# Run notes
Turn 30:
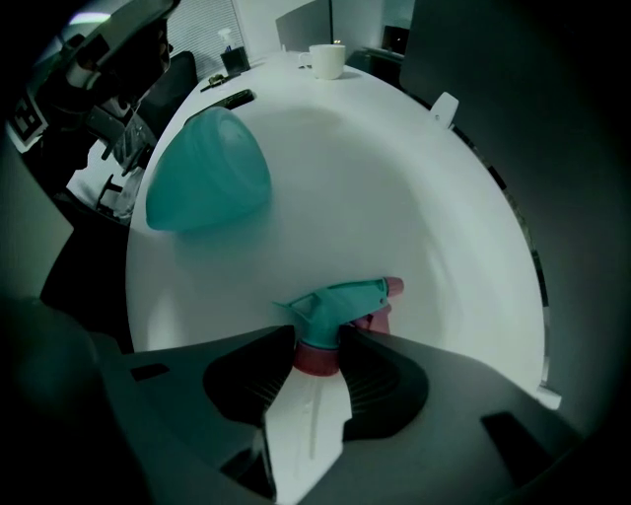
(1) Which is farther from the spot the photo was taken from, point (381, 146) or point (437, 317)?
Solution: Point (381, 146).
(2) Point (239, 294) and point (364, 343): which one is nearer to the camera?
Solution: Point (364, 343).
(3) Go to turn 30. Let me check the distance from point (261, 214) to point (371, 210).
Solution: 0.101 m.
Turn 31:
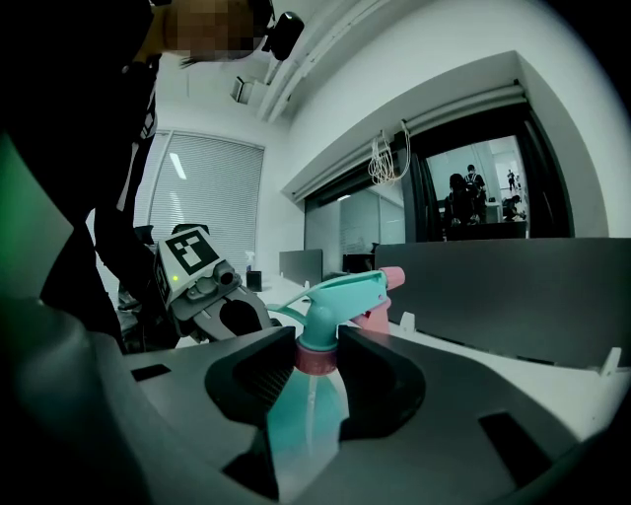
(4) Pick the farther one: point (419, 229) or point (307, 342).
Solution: Point (419, 229).
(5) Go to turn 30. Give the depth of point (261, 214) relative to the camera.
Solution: 0.133 m.
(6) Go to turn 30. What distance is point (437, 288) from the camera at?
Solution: 0.105 m.
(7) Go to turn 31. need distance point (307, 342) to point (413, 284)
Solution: 0.376 m.
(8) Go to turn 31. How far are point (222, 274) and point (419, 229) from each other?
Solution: 0.853 m.
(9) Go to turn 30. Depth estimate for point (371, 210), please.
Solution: 0.127 m.
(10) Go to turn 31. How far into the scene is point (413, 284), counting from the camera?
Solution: 0.359 m.
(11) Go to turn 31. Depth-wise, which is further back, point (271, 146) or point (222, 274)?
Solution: Point (271, 146).
